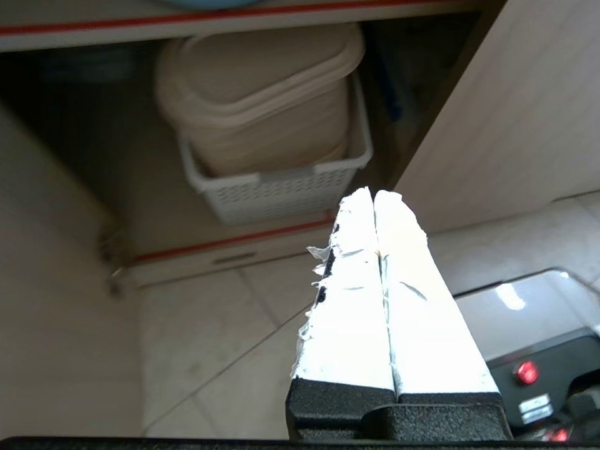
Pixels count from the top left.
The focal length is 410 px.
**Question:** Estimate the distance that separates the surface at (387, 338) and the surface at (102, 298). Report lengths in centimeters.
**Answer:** Approx. 56.7 centimeters.

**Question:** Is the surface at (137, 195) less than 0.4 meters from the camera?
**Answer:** No.

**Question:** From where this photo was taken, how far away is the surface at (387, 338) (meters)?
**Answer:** Approx. 0.077 meters.

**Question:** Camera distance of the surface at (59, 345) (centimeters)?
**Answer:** Approx. 43.7 centimeters.

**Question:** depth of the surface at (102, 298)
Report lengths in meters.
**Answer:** Approx. 0.566 meters.

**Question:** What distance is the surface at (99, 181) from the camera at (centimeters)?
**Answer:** Approx. 74.3 centimeters.

